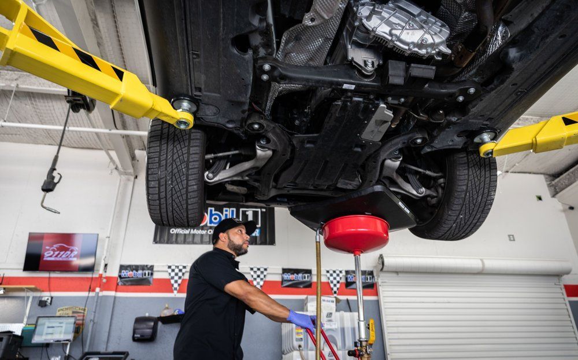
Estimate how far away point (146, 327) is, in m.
3.877
